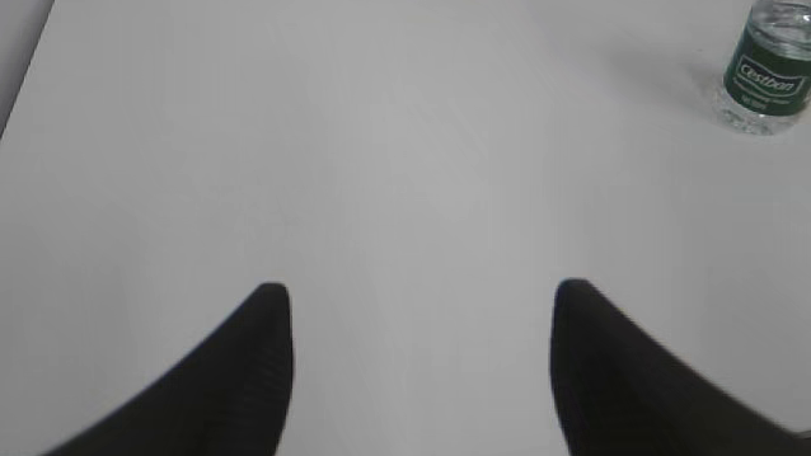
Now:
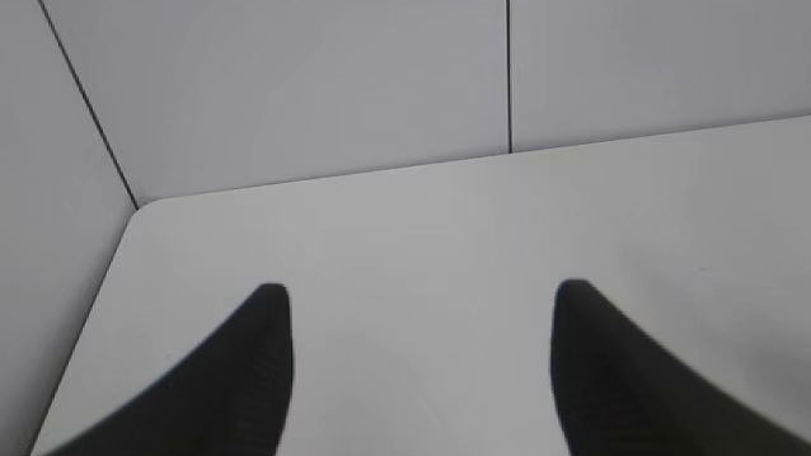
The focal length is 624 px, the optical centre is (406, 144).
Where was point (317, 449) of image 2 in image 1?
[251, 129]
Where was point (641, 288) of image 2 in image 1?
[530, 17]
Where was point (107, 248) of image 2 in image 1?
out of view
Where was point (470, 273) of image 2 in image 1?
[386, 10]
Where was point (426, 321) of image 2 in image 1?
[345, 45]
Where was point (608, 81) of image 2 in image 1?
out of view
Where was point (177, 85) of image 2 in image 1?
out of view
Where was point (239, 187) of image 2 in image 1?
out of view
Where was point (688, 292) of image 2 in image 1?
[568, 18]
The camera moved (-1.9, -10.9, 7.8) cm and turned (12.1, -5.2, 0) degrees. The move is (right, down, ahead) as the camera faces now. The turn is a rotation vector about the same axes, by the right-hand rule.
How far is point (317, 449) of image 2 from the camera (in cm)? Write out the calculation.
In image 1: (251, 129)
Lens distortion: small
With the camera's turn undone = (251, 129) rotated by (-12.1, 5.2, 0) degrees = (308, 261)
Disparity in y = 261 - 449 = -188 px
Pixels from centre = 261 - 144 = 117 px
Depth = (focal length · move down - pixels from centre · move ahead) / disparity = (624 · (-10.9) - 117 · 7.8) / (-188) = (-6801.6 - 912.6) / (-188) = -7714.2 / (-188) = 41.0 cm
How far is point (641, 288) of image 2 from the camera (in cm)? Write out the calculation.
In image 1: (530, 17)
Lens distortion: small
With the camera's turn undone = (530, 17) rotated by (-12.1, 5.2, 0) degrees = (587, 149)
Disparity in y = 149 - 288 = -139 px
Pixels from centre = 149 - 144 = 5 px
Depth = (focal length · move down - pixels from centre · move ahead) / disparity = (624 · (-10.9) - 5 · 7.8) / (-139) = (-6801.6 - 39) / (-139) = -6840.6 / (-139) = 49.2 cm
